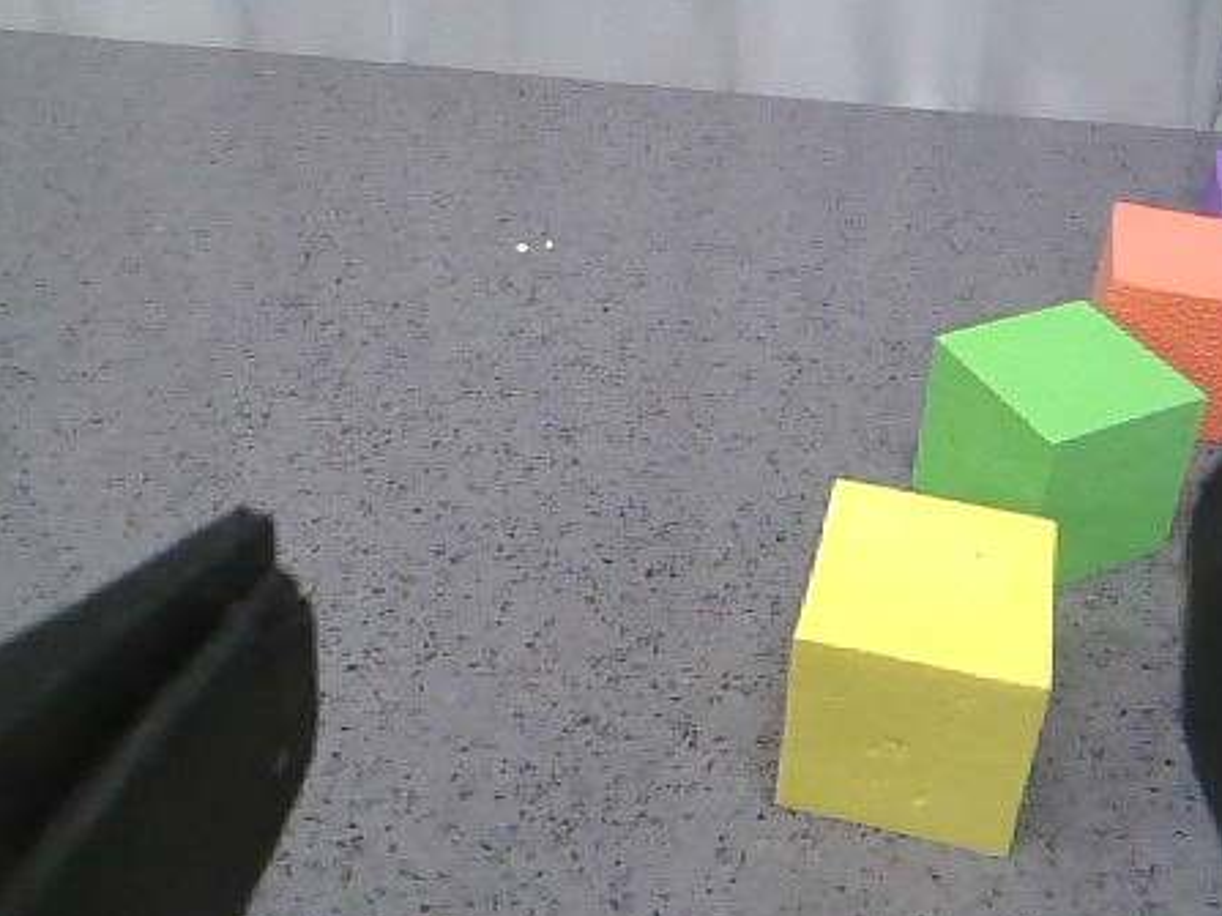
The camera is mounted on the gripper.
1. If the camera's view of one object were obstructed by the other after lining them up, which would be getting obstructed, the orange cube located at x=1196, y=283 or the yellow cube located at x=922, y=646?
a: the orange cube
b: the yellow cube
a
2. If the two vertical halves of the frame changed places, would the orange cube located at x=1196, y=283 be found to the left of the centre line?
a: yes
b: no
a
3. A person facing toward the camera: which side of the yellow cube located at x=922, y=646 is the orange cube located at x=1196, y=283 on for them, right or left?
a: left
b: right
a
